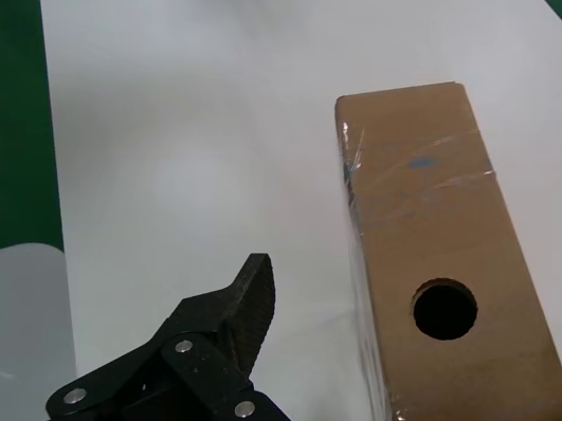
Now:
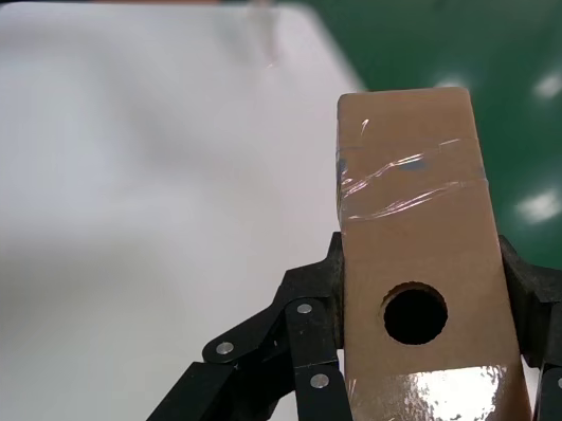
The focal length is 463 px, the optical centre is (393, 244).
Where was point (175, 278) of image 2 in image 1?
[268, 119]
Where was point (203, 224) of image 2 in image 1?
[294, 59]
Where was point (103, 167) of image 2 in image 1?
[176, 6]
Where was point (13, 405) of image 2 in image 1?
[114, 254]
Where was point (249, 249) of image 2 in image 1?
[349, 83]
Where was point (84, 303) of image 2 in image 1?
[173, 149]
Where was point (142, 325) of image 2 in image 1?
[237, 169]
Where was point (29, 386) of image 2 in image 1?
[127, 235]
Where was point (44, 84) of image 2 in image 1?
out of view
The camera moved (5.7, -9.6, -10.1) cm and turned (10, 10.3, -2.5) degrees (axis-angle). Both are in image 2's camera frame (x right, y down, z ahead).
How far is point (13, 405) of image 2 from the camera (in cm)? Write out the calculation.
Match in image 1: (114, 254)
Lens distortion: too large to triangulate
Estimated depth ≈ 44.6 cm
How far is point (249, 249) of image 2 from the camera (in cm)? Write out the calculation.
Match in image 1: (349, 83)
Lens distortion: small
Without the rotation = (349, 83) rotated by (-10, -10.3, 2.5) degrees = (272, 162)
Disparity in y = 162 − 249 = -87 px
Pixels from centre = 162 − 244 = -82 px
Depth = (focal length × move down − pixels from centre × move ahead) ÷ disparity = (463 × (-9.6) − (-82) × (-10.1)) ÷ (-87) = (-4444.8 − 828.2) ÷ (-87) = -5273 ÷ (-87) = 60.6 cm
